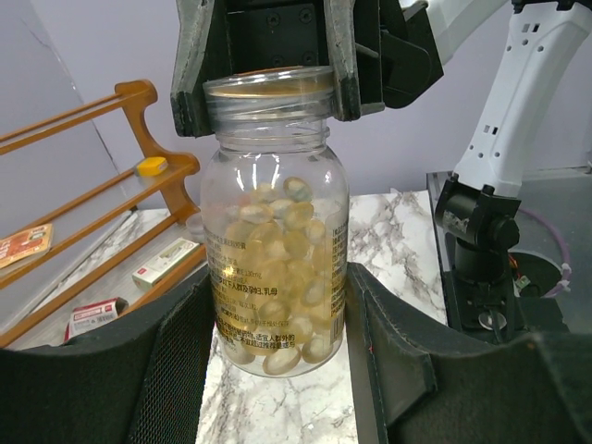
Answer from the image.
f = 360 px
Measured from the camera, the farther of the wooden rack near <132, 96> and the lid near <278, 94> is the wooden rack.
Width-wise, the bottle near <276, 190> comes in at 45 millimetres.
Between the bottle near <276, 190> and the lid near <278, 94>, the one that would be longer end to end is the bottle.
The width of the lid near <278, 94> is 13 millimetres.
